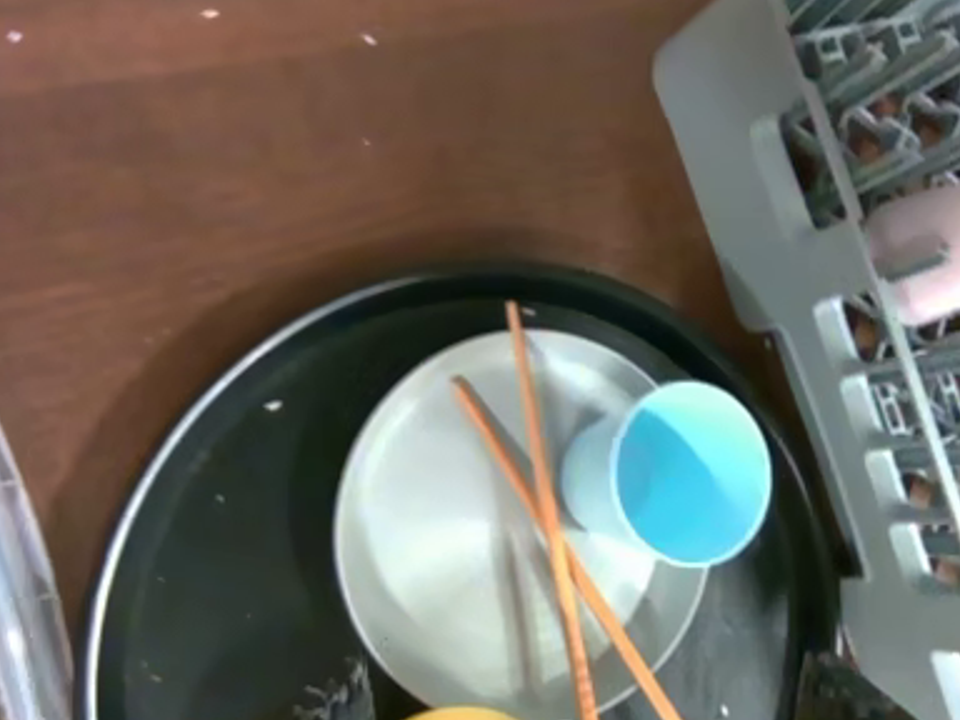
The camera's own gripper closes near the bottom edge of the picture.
In which direction and by how much should the end effector translate sideways to align with the blue cup (mm)?
Answer:
34 mm right
